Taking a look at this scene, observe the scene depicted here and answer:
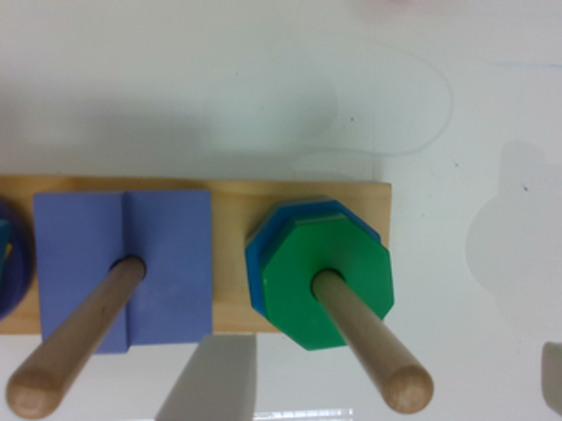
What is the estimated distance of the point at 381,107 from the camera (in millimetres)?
316

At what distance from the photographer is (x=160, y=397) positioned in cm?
32.5

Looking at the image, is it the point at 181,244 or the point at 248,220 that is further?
the point at 248,220

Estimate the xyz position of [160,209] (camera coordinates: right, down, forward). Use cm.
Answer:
(-5.9, 0.0, 26.3)

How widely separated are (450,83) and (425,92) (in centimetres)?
1.5

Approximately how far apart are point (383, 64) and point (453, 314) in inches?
6.21

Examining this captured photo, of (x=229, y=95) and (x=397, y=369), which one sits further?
(x=229, y=95)

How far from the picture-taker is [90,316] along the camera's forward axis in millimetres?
175

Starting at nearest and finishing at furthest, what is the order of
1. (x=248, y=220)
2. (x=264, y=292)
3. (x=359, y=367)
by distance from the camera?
(x=264, y=292)
(x=248, y=220)
(x=359, y=367)

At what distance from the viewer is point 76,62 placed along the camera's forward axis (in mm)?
299

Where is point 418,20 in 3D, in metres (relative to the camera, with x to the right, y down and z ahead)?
(0.079, -0.109, 0.312)

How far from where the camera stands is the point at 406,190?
1.059 feet

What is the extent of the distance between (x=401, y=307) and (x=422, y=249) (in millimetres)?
38

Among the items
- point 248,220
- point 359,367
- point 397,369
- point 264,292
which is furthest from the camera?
point 359,367

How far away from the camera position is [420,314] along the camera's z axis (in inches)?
13.05

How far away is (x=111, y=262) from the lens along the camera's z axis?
10.05 inches

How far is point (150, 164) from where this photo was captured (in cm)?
30.8

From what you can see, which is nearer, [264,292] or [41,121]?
[264,292]

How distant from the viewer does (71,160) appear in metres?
0.305

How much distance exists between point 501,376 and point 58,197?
279 mm

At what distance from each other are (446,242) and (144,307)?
0.181m

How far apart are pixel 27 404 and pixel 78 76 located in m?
0.221

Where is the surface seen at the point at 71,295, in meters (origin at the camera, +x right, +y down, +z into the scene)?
(-0.100, 0.041, 0.256)
